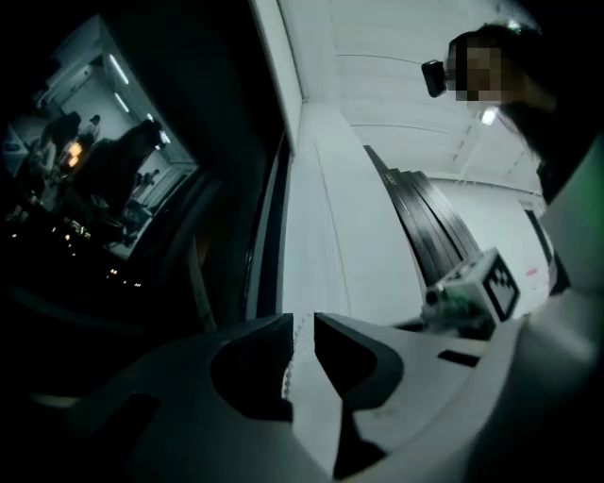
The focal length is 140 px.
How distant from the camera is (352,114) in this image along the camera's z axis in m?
1.154

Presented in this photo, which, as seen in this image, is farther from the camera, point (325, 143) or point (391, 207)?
point (325, 143)

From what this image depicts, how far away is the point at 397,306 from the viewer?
202 millimetres

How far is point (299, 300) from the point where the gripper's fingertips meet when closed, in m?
0.132

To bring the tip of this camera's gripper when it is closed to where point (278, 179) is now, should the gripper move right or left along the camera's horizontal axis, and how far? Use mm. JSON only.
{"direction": "left", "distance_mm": 68}

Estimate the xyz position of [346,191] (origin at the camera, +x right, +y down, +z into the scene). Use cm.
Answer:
(10.8, -12.4, 32.8)

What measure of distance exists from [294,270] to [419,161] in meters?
2.385

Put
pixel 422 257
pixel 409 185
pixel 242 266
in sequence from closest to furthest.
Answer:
pixel 242 266, pixel 422 257, pixel 409 185

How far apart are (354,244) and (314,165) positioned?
277mm

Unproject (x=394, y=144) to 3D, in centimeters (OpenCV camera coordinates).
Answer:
(114.6, -122.0, 137.9)

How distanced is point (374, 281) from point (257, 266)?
0.653ft

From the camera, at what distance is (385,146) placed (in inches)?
55.88

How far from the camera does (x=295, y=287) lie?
0.245m

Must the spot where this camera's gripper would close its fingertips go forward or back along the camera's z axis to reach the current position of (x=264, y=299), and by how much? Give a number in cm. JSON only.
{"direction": "forward", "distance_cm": 10.0}

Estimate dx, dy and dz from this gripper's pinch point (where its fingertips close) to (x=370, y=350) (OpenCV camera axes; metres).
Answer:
(0.022, -0.005, -0.059)

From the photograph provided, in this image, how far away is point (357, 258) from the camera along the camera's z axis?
25.2 centimetres

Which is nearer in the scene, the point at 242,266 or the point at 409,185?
the point at 242,266

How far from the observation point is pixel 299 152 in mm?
446

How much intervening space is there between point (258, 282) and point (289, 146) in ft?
1.408

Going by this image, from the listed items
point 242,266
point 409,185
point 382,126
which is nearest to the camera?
point 242,266

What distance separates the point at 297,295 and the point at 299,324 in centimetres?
4.7

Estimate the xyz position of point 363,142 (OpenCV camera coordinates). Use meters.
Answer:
(0.731, -1.196, 1.421)

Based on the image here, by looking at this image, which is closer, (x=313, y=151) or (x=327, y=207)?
(x=327, y=207)

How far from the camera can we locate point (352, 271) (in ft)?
0.795

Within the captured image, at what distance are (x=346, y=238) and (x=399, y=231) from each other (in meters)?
0.115

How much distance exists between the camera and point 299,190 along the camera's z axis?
35.5 cm

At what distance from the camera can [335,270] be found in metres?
0.248
